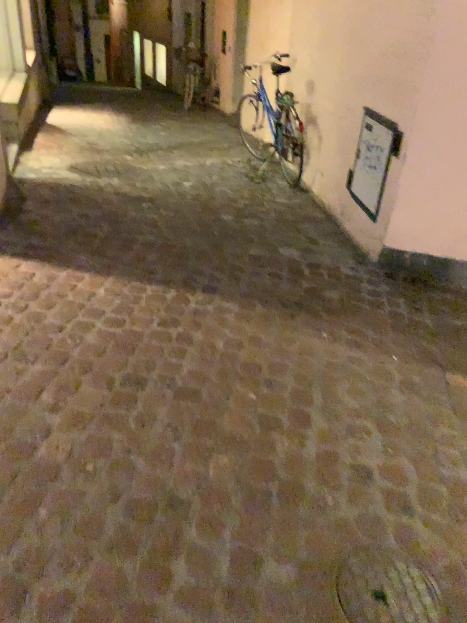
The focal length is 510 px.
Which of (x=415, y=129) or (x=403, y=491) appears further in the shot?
(x=415, y=129)

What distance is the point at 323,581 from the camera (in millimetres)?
1346

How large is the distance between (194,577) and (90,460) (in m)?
0.49

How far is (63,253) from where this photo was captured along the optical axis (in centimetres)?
283

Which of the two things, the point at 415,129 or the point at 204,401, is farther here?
the point at 415,129

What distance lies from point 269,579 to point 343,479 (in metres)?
0.43

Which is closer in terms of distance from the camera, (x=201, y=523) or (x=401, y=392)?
(x=201, y=523)

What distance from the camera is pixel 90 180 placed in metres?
4.25

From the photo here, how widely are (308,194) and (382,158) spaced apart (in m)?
1.35

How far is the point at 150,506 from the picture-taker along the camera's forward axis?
1474mm

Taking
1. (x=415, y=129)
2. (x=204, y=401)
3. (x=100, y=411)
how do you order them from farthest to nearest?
(x=415, y=129)
(x=204, y=401)
(x=100, y=411)

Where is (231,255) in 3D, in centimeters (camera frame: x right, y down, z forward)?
(-1, -29, 300)

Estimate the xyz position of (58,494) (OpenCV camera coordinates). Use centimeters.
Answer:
(-50, 54, 147)

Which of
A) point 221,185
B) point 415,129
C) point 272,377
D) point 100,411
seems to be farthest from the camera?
point 221,185

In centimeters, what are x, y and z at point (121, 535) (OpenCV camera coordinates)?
(-30, 62, 138)

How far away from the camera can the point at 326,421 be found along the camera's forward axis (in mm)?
1858

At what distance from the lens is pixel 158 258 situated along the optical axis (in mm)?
2883

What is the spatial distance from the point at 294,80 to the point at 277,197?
1408 millimetres

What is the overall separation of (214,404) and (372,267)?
1.55 m

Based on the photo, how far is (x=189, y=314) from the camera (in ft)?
7.84

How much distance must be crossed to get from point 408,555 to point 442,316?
4.72 ft

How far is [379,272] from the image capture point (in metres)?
2.96

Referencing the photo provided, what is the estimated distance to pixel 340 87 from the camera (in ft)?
11.7
